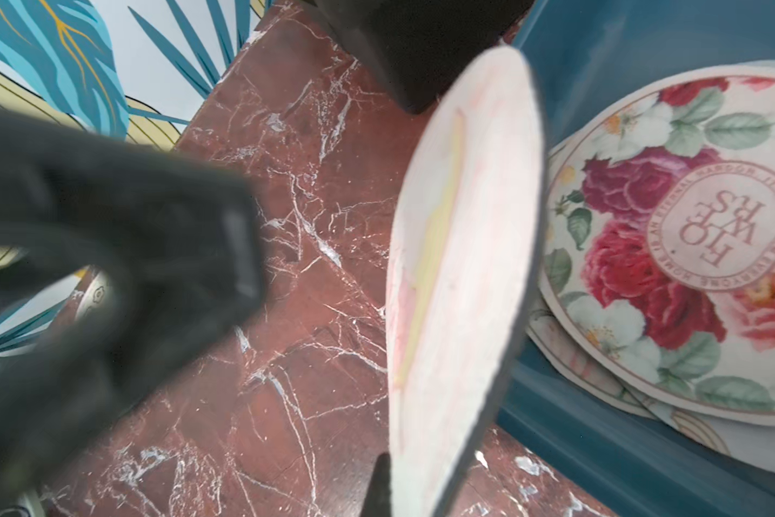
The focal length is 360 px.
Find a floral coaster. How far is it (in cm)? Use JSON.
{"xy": [733, 274], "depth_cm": 17.5}
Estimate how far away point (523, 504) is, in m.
0.199
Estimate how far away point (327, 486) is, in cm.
24.4
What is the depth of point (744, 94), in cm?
19.8
